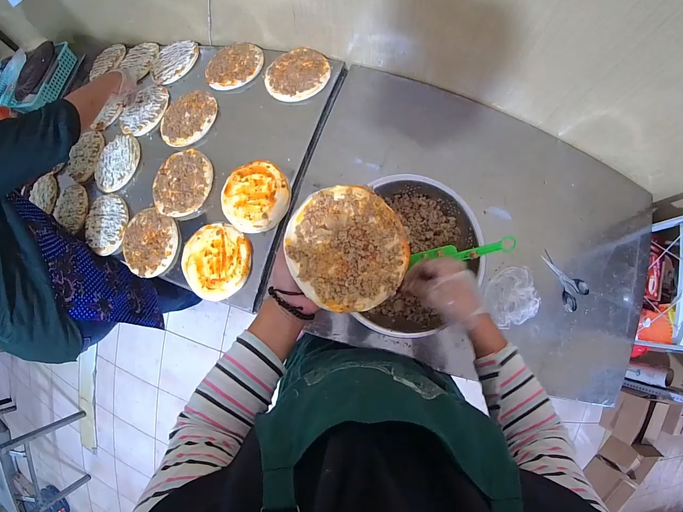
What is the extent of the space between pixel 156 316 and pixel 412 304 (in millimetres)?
764

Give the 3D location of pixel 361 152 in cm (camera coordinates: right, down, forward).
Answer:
(4.0, -21.8, 67.0)

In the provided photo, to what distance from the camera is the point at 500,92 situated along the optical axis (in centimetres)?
59.7

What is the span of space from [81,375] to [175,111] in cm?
154.4

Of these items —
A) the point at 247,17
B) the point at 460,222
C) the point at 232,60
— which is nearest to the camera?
the point at 460,222

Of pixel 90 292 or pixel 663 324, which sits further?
pixel 663 324

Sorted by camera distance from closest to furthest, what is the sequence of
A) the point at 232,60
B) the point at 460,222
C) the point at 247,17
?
the point at 460,222
the point at 247,17
the point at 232,60

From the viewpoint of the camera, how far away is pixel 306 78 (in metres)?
0.646

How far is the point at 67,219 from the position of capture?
2.095 ft

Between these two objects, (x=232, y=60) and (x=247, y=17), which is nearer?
(x=247, y=17)

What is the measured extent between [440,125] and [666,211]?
90.8 centimetres

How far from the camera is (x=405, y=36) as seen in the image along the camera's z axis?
0.539 metres

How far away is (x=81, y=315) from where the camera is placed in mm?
529

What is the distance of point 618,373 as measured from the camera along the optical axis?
545mm

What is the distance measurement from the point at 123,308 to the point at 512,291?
916 millimetres

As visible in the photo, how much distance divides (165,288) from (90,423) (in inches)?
45.59

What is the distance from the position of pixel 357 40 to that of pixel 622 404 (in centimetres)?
173.5

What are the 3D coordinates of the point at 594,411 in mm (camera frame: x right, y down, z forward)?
(1225, 759, 1114)

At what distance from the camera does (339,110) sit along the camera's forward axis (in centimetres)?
67.7

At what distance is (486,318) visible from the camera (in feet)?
1.256

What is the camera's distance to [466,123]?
65.9 centimetres

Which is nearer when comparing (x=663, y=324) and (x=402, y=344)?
(x=402, y=344)

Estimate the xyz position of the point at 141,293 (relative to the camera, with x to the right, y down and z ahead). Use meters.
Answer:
(-0.583, 0.104, 0.823)
